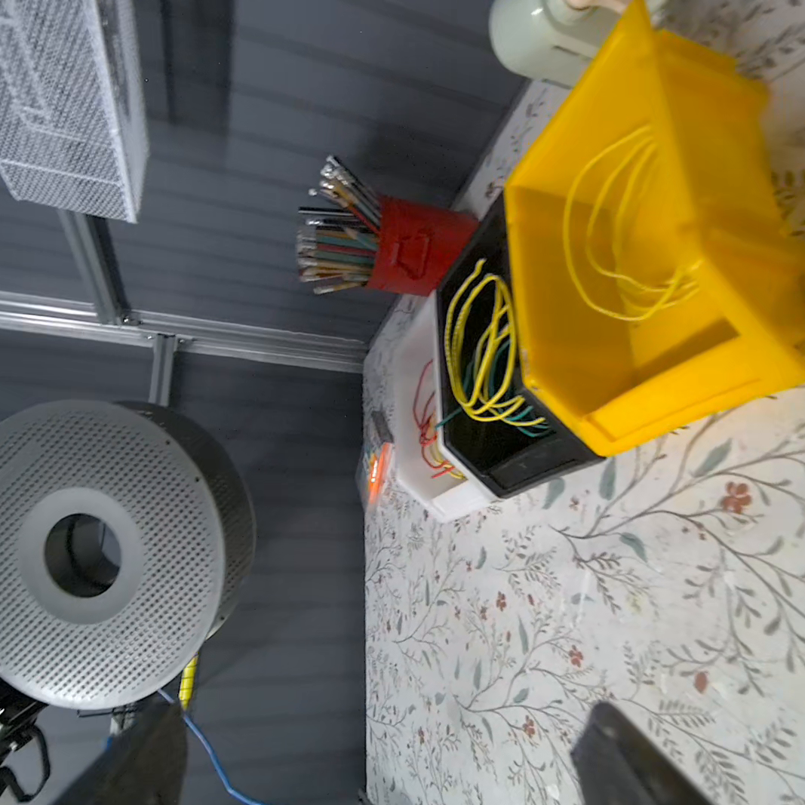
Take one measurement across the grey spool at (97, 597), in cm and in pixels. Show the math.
Actual span ≈ 19.5 cm
Endpoints: (94, 708), (105, 403)
Span in the image = √((105 − 94)² + (708 − 403)²) = 305 px
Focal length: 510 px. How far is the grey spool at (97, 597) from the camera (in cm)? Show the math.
Depth = focal length × actual span ÷ span in the image = 510 × 19.5 ÷ 305 = 32.6 cm
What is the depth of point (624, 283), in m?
0.323
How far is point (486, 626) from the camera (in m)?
0.487
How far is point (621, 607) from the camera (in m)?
0.326
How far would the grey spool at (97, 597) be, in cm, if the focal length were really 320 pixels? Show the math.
Depth = focal length × actual span ÷ span in the image = 320 × 19.5 ÷ 305 = 20.5 cm
